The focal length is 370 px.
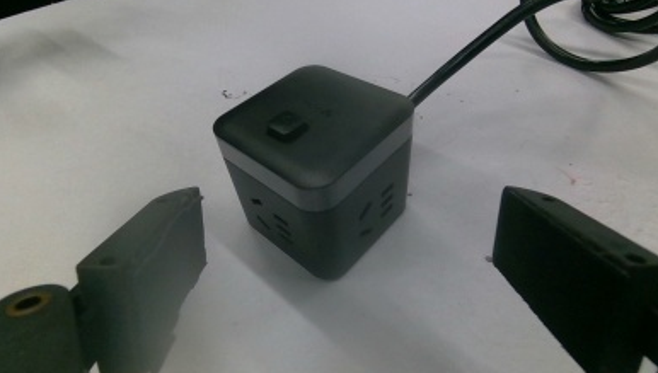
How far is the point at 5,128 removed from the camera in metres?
0.26

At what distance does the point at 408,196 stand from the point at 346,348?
78 mm

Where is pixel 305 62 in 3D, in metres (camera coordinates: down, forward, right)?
(-0.096, 0.283, -0.018)

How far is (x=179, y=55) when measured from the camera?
1.018 ft

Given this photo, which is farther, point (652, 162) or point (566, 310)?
point (652, 162)

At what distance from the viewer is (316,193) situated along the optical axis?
0.12 metres

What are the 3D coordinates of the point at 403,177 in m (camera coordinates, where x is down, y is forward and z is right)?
(-0.004, 0.155, 0.031)

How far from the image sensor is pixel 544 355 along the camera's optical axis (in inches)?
5.10

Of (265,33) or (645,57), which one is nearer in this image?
(645,57)

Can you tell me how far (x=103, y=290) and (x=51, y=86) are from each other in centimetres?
31.8

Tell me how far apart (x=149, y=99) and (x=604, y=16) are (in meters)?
0.34

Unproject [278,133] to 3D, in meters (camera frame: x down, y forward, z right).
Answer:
(-0.018, 0.128, -0.017)

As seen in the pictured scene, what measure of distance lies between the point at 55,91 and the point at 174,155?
0.514 feet

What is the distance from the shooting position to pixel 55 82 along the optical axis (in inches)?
11.80

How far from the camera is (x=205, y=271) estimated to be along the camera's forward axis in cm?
16.4

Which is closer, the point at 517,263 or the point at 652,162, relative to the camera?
the point at 517,263

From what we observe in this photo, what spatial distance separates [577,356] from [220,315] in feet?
0.40

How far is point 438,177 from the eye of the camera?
0.19 m

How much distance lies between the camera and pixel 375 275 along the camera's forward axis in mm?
156

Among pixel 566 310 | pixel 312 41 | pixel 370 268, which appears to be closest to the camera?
pixel 566 310

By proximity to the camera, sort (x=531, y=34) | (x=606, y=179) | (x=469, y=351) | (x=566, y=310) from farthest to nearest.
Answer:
(x=531, y=34) → (x=606, y=179) → (x=469, y=351) → (x=566, y=310)

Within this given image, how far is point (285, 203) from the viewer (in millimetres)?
130

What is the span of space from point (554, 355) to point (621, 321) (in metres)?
0.08
